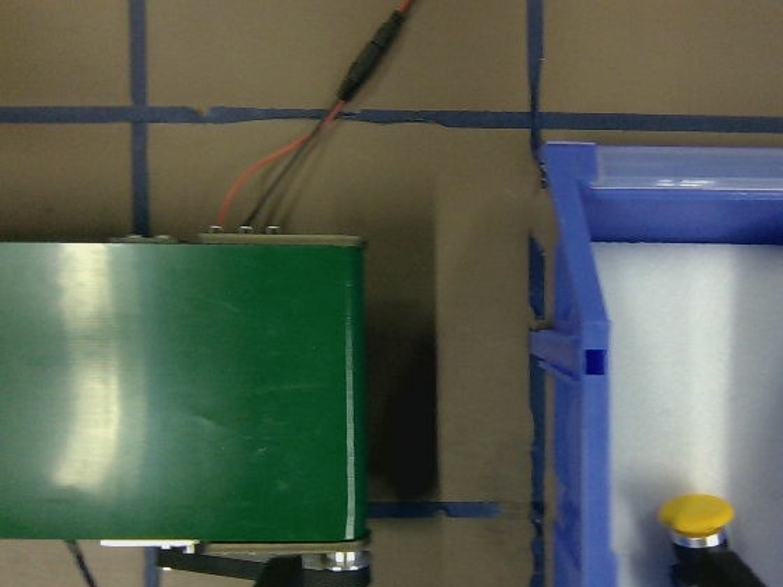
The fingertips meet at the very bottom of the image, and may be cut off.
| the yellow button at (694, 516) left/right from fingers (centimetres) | 12 right |
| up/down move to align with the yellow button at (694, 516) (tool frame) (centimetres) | 6 down |
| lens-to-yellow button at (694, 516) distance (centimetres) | 35 |
